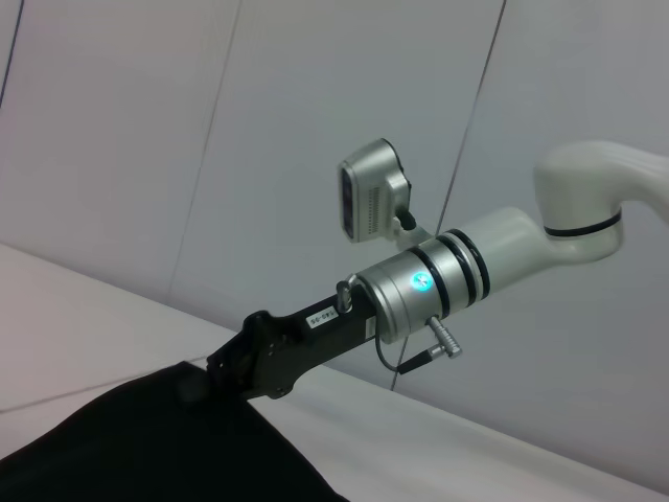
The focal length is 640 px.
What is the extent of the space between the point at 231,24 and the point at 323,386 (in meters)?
0.514

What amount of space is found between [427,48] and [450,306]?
45.4 centimetres

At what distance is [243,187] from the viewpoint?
2.959 ft

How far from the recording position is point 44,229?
1005mm

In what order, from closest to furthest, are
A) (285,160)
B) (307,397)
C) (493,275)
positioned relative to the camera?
(493,275) → (307,397) → (285,160)

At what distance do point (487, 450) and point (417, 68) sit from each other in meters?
0.470

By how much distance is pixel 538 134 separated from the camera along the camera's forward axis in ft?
2.533

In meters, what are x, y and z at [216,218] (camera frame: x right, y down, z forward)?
(-0.159, -0.053, 0.917)

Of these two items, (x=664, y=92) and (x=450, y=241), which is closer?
(x=450, y=241)

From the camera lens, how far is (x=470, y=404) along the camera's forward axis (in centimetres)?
80.8

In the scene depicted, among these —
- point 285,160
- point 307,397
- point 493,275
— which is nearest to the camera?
point 493,275

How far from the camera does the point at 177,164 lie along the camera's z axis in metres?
0.932

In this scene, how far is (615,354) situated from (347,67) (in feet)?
1.600

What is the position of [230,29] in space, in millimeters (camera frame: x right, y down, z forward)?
(-135, -314, 895)

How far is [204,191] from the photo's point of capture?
36.25 inches

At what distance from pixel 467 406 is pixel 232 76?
0.548 metres

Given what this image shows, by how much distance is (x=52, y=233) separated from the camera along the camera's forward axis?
3.283ft

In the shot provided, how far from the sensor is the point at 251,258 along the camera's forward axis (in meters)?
0.903

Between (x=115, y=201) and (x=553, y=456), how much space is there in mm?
696

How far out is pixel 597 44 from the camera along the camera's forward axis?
74.7cm

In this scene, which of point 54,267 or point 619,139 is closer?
point 619,139

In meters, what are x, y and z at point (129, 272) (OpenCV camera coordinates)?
(-0.299, 0.027, 0.964)
